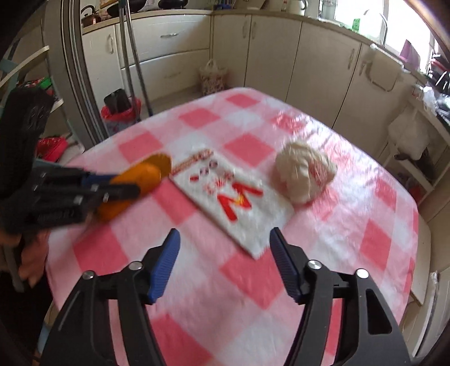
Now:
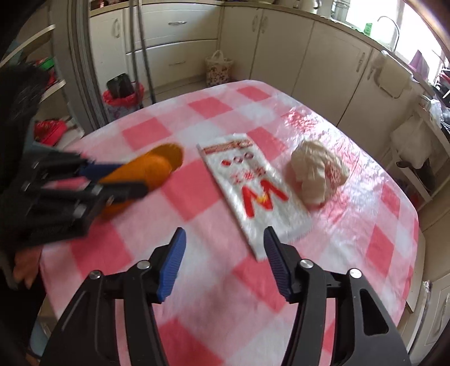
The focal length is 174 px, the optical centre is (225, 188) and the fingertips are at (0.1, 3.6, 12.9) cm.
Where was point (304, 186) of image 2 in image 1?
[289, 186]
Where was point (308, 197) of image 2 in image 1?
[293, 196]
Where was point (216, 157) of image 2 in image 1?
[202, 164]
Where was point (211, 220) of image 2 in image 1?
[198, 222]
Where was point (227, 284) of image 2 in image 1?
[214, 281]
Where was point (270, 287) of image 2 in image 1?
[257, 284]
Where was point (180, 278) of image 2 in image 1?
[171, 276]
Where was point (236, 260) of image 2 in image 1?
[223, 259]
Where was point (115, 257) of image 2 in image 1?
[113, 257]
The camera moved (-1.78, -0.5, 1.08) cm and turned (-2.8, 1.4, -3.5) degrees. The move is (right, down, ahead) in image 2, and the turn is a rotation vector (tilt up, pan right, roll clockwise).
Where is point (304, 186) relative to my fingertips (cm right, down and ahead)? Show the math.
Match in image 1: (289, 186)
Lens distortion: too large to triangulate
Depth by eye ≈ 16.4 cm
Right of the camera ≈ 8.1 cm
Down from the camera ≈ -0.2 cm
Offset = (right, down, depth) - fingertips = (8.1, -0.2, 16.4) - (0.1, 3.6, 12.9) = (8.0, -3.8, 3.5) cm
Between the fingers? no
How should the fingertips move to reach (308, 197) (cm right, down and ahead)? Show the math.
Match in image 1: (293, 196)
Lens distortion: too large to triangulate
Depth by eye ≈ 16.2 cm
Right of the camera ≈ 8.4 cm
Down from the camera ≈ 0.9 cm
Offset = (right, down, depth) - fingertips = (8.4, 0.9, 16.2) - (0.1, 3.6, 12.9) = (8.3, -2.7, 3.3) cm
Between the fingers? no
